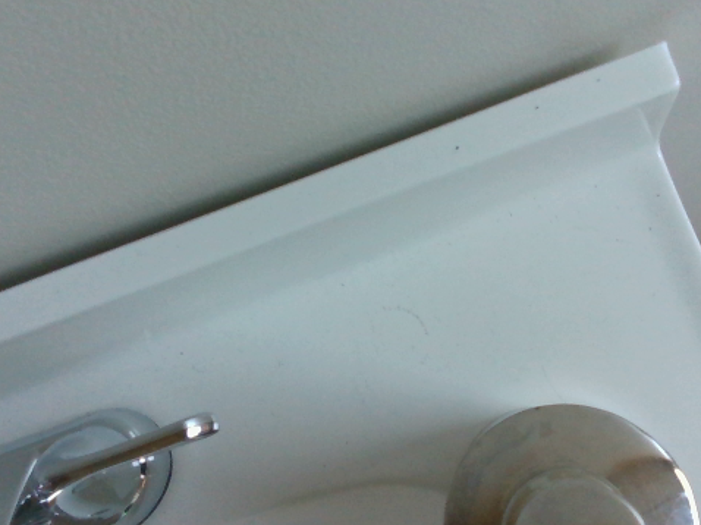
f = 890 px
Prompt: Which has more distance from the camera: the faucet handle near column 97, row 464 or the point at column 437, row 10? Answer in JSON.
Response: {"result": "faucet handle near column 97, row 464"}

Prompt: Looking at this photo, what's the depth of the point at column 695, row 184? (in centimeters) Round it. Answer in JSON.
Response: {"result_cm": 59}

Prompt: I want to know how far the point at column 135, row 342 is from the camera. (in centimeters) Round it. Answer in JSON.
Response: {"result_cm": 37}

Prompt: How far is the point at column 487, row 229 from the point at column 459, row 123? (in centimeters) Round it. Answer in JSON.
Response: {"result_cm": 7}

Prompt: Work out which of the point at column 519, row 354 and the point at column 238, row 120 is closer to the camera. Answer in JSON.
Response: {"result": "point at column 238, row 120"}

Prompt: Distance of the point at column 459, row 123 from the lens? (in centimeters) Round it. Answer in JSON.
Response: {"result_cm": 31}

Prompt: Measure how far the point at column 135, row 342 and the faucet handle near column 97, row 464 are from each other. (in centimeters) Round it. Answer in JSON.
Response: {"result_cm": 8}

